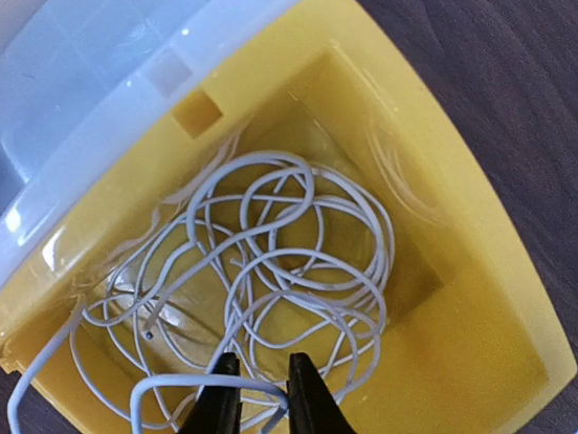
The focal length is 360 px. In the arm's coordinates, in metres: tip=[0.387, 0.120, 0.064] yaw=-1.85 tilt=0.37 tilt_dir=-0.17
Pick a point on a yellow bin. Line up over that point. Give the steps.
Yellow bin: pixel (303, 77)
Going straight down, the gripper lands at: (268, 309)
Error right in the image ≈ 0.009 m
Error up in the image ≈ 0.073 m
Image right, in the arm's axes = (cos(yaw), sin(yaw)) = (cos(-1.85), sin(-1.85)) = (-0.276, -0.961)
Image up, in the arm's axes = (-sin(yaw), cos(yaw)) = (0.961, -0.276)
Move = error right · image right + error up · image up = 0.009 · (-0.276, -0.961) + 0.073 · (0.961, -0.276) = (0.068, -0.029) m
Goal = tip + move = (0.387, 0.120) + (0.068, -0.029) = (0.455, 0.091) m
Distance to move = √(0.068² + (-0.029)²) = 0.074 m
Already lined up (within 0.02 m)? 0.074 ≥ 0.02, so no
